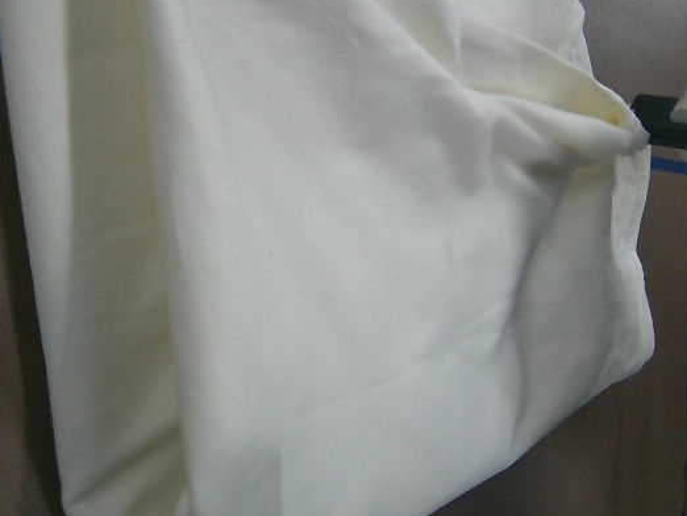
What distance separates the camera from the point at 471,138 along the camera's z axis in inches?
10.65

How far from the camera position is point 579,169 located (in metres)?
0.34

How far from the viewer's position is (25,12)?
0.530 feet

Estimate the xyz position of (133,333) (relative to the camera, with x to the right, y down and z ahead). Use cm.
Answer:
(-6.3, 2.3, 18.6)

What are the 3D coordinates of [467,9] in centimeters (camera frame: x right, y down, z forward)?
(5.9, -11.7, 28.5)

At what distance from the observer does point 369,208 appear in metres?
0.24

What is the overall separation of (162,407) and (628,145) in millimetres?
259

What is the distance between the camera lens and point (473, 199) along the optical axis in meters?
0.28

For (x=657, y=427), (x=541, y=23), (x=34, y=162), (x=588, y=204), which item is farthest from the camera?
(x=657, y=427)

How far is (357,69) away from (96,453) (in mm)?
164

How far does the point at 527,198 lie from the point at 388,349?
0.400 ft

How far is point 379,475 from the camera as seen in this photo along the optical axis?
224mm

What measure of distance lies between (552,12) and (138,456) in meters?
0.29

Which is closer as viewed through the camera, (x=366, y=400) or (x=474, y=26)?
(x=366, y=400)

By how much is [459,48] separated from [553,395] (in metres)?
0.20

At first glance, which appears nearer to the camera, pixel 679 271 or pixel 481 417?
pixel 481 417

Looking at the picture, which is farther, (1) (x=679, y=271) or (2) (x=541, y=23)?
(1) (x=679, y=271)

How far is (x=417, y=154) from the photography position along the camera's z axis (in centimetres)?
25.8

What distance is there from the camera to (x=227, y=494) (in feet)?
0.53

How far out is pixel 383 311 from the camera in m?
0.24

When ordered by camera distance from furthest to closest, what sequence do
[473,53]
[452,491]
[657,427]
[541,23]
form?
[657,427], [541,23], [473,53], [452,491]

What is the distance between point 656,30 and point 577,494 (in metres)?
0.34

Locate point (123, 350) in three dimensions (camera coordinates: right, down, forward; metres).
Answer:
(-0.066, 0.028, 0.184)
